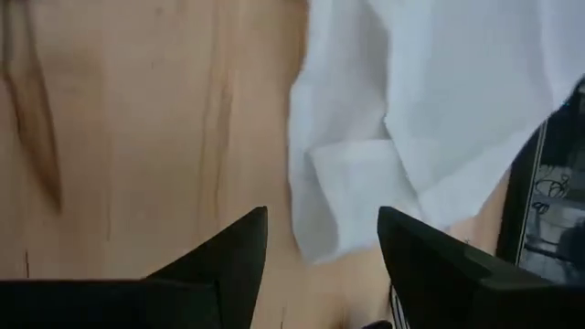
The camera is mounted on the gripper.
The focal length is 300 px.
Prompt: Which has the larger depth value, the spot at pixel column 423, row 187 or the spot at pixel column 80, row 174?
(1) the spot at pixel column 80, row 174
(2) the spot at pixel column 423, row 187
Response: 2

Prompt: In this picture, how far from the camera is the spot at pixel column 96, row 270?
(1) 10.5 cm
(2) 5.0 cm
Response: 1

Prompt: whats closer to the camera the spot at pixel column 457, row 284 or the spot at pixel column 114, row 175
(1) the spot at pixel column 457, row 284
(2) the spot at pixel column 114, row 175
Response: 1

Prompt: Please compute the straight-line distance between the spot at pixel column 423, row 187 and the spot at pixel column 174, row 21.
(1) 63.2 cm
(2) 112.0 cm
(3) 20.1 cm
(4) 35.6 cm
Response: 3

